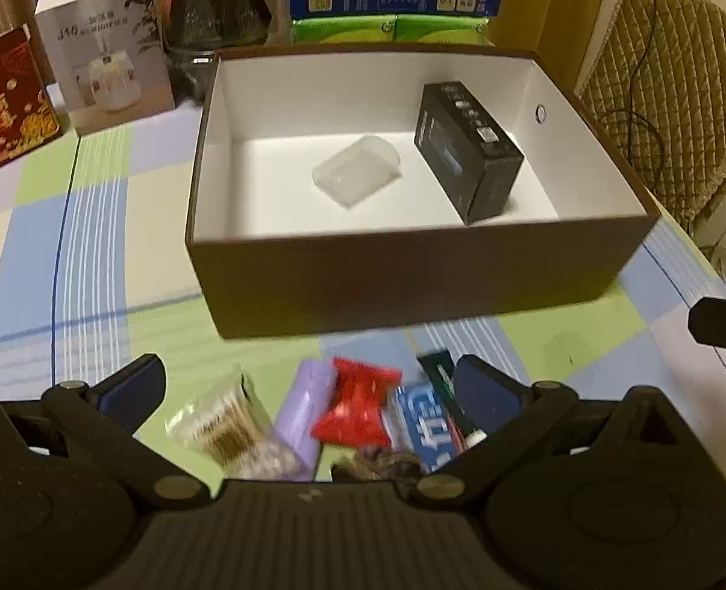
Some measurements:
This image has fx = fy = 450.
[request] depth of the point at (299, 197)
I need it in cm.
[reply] About 42 cm.
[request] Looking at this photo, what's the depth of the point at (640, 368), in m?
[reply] About 0.34 m.
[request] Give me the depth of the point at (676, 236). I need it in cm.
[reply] About 44 cm.
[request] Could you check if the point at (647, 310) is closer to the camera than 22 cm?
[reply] Nope.
